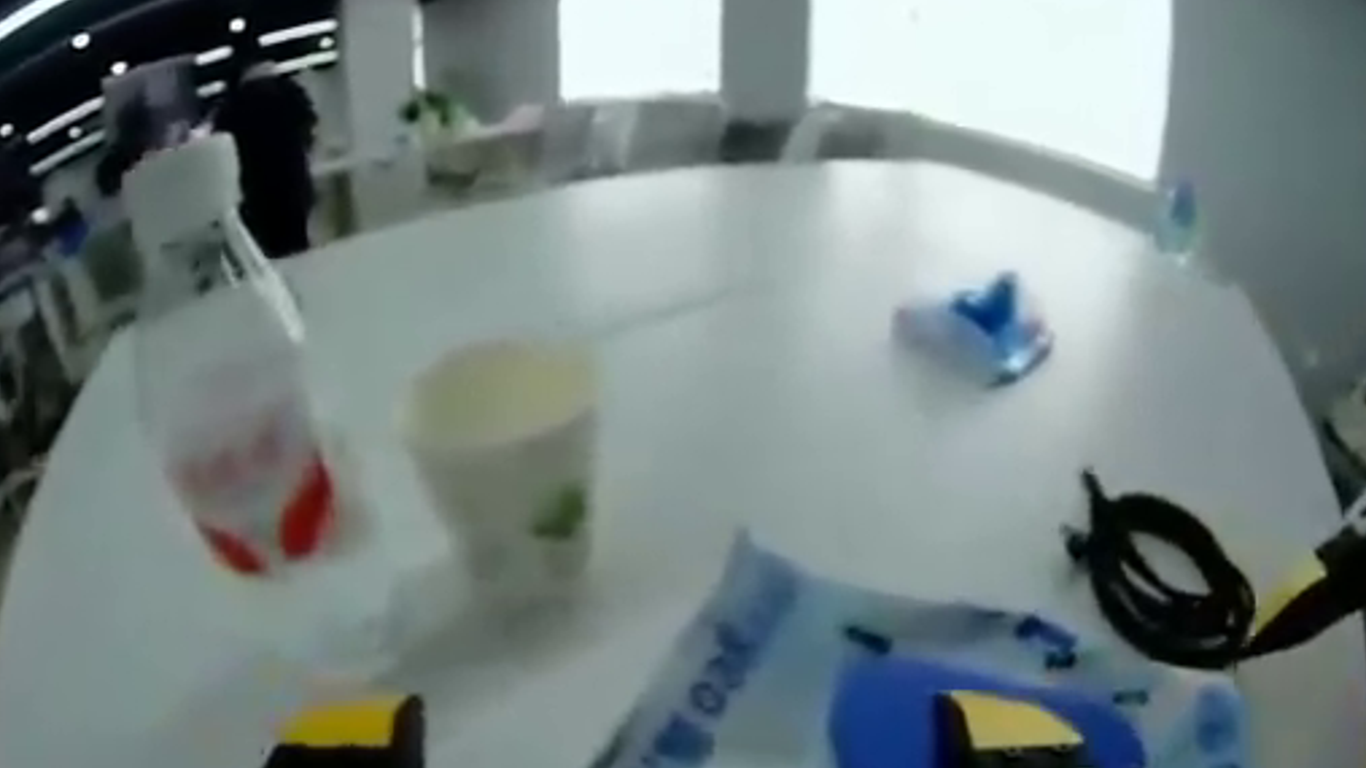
Can you tell how far the paper cup is from the camera?
17.7 centimeters

Set the gripper width for the paper cup: how wide is it?
5.4 centimeters

how long is the paper cup
9.4 centimeters

